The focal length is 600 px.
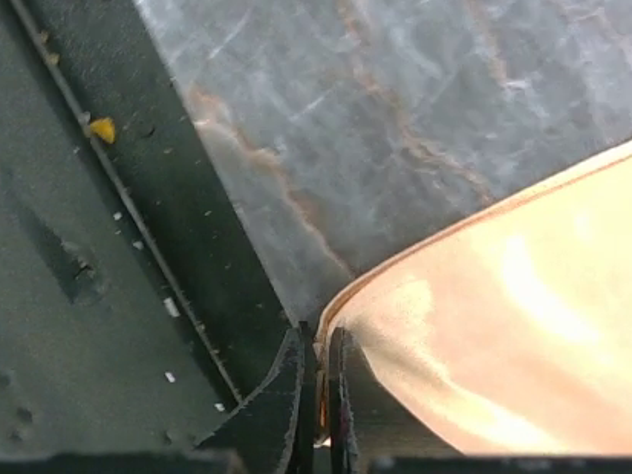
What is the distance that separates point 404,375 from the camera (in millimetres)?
162

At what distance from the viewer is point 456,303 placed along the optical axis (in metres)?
0.159

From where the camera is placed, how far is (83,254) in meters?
0.138

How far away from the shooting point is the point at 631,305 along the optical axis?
169 millimetres

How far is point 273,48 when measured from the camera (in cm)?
13.7

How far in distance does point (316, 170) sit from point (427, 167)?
2.9 cm

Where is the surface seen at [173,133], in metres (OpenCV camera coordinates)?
(-0.032, -0.023, 0.138)

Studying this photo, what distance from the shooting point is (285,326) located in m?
0.153

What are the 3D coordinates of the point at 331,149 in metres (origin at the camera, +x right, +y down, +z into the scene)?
(0.004, -0.021, 0.145)

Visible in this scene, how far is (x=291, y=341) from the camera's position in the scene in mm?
132

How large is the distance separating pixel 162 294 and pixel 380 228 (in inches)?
2.21

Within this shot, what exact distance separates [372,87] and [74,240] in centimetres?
7.8

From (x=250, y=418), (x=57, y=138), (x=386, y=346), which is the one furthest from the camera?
(x=386, y=346)

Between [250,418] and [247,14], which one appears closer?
[250,418]

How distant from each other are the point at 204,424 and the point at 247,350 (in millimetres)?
22

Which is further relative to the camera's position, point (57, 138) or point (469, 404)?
point (469, 404)

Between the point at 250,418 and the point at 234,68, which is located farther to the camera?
the point at 234,68

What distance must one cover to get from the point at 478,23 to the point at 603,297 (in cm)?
8.3

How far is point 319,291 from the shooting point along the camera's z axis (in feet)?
0.500

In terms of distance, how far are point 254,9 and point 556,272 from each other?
103 millimetres

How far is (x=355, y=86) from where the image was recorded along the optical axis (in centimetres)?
14.3

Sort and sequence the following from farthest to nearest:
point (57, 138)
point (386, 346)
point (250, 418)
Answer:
point (386, 346), point (57, 138), point (250, 418)

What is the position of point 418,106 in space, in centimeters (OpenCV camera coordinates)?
(2.5, -3.2, 14.7)
